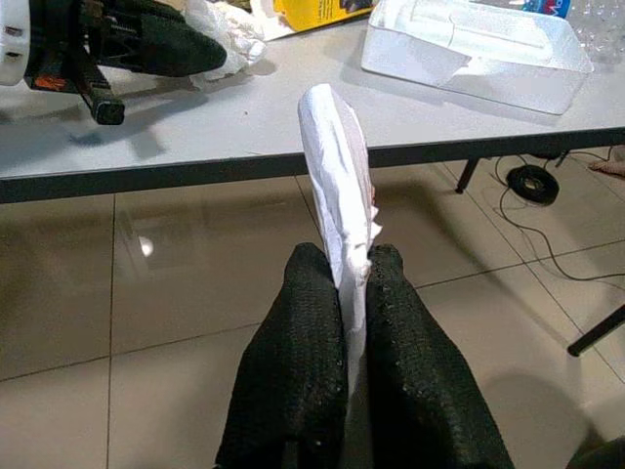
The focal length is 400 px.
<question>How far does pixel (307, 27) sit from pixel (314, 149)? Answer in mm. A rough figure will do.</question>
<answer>268 mm</answer>
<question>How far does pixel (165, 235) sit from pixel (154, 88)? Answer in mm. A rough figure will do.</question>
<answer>848 mm</answer>
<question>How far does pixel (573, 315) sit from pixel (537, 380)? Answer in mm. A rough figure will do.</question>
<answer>221 mm</answer>
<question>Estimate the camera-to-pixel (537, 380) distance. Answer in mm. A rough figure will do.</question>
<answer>849 mm</answer>
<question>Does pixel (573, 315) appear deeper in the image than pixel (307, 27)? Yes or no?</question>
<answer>yes</answer>
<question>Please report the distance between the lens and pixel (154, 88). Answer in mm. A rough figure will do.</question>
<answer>243 mm</answer>
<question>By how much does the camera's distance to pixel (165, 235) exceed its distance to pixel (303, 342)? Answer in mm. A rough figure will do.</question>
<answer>975 mm</answer>
